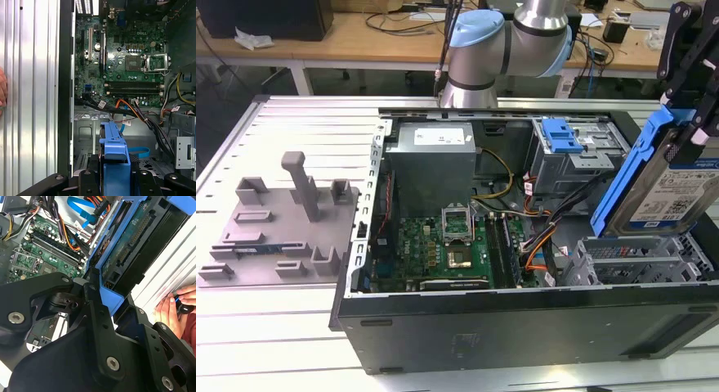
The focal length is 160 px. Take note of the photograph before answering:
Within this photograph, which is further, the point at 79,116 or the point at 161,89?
the point at 161,89

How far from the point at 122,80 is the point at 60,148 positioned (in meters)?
0.246

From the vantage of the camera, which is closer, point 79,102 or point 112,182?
point 112,182

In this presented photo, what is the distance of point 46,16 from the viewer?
0.463 metres

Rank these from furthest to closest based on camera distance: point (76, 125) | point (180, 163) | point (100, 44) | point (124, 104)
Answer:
point (76, 125), point (124, 104), point (100, 44), point (180, 163)

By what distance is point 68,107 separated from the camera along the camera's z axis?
283 mm

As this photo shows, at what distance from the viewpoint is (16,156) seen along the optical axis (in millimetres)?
456

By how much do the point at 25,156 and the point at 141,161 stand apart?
32.3 centimetres

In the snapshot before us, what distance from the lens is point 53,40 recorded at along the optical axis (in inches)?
18.18

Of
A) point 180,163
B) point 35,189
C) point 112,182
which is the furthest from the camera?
point 180,163

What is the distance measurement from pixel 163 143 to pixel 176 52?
0.716 feet

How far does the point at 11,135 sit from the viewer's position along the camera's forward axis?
0.458 meters

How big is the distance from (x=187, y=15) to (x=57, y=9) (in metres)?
0.339

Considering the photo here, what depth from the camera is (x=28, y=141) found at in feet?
1.500

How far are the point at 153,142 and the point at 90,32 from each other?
0.351 metres

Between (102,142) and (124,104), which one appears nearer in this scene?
(102,142)

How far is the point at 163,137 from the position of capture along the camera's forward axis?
0.362m

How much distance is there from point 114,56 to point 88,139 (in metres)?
0.242

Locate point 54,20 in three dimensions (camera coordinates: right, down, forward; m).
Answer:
(-0.123, -0.221, 0.463)

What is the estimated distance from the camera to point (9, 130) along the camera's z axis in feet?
1.502

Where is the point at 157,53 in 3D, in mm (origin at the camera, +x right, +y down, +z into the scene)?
(161, -120, 434)

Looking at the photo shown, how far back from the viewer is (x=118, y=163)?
12.9 cm

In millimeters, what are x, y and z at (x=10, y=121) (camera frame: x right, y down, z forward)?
(-247, 65, 458)
